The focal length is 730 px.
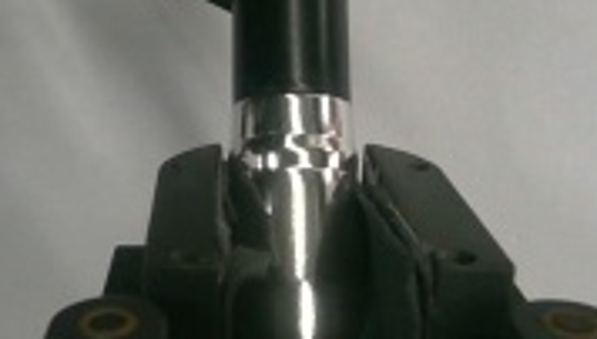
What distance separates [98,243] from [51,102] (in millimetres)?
35

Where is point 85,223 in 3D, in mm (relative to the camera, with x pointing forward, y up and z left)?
(165, -12, 49)

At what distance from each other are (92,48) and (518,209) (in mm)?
105

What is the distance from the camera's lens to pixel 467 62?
0.564ft

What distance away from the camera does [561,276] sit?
16.6 cm

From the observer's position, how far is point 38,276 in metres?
0.163

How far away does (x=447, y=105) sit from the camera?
17.0cm

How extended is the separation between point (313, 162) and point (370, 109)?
0.260 feet

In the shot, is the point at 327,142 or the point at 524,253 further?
the point at 524,253

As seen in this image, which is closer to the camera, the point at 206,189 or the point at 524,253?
the point at 206,189

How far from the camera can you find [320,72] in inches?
3.71

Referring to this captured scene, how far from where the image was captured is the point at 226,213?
0.092m

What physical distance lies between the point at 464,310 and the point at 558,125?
0.105 m

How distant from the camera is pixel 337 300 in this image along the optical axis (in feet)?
0.297

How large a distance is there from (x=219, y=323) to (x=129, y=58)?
10.9cm

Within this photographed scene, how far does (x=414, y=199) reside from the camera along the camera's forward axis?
0.303 ft

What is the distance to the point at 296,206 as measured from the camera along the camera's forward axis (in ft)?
0.301

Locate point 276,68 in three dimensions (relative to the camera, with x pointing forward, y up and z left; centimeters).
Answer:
(9.4, 1.3, 0.3)

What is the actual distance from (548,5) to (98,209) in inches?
4.48

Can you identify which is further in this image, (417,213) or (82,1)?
(82,1)

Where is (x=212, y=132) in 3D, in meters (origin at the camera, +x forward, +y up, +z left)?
(0.169, 0.009, 0.020)
